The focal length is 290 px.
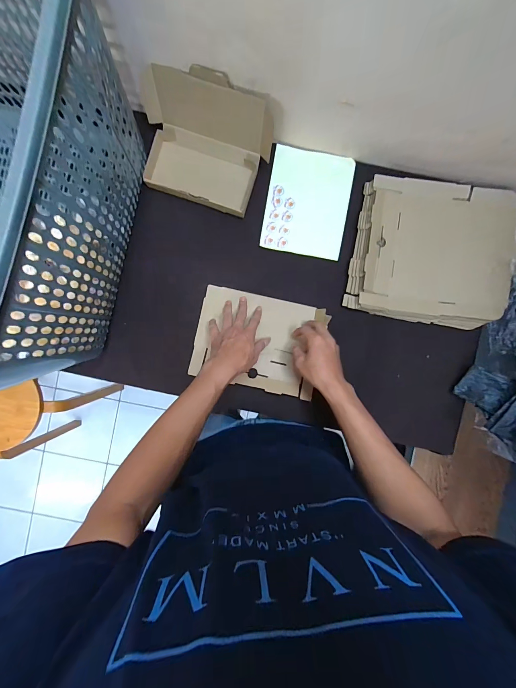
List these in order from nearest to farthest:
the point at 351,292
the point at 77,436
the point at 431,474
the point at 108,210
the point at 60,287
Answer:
the point at 60,287, the point at 108,210, the point at 351,292, the point at 431,474, the point at 77,436

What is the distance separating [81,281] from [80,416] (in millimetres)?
1170

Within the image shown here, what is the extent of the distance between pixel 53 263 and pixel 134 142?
0.973ft

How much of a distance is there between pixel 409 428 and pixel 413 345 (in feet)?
0.56

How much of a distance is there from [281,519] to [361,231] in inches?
20.88

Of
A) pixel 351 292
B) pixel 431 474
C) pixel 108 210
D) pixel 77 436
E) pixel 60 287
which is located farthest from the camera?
pixel 77 436

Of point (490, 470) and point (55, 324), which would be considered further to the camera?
point (490, 470)

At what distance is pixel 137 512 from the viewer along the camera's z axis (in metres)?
0.32

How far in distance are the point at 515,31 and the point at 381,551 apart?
922 mm

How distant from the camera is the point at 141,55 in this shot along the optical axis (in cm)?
45.1

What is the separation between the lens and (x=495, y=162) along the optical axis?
65.9 cm

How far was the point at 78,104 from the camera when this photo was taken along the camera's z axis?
1.079 feet

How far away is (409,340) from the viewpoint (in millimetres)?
595

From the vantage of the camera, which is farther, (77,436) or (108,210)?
(77,436)

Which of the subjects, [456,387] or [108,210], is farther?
[456,387]

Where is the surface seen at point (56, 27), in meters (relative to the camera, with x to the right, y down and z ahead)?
(-0.184, -0.289, 0.262)

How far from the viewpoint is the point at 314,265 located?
1.947 ft

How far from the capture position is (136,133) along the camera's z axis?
505 millimetres

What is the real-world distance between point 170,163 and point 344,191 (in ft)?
1.18

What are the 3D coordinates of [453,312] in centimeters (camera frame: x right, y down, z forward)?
(38.9, -6.2, 57.2)

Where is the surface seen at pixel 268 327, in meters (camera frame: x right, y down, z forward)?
(0.021, -0.034, 0.589)

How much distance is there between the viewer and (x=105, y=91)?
379 mm

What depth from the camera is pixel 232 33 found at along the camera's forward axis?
41.4 cm
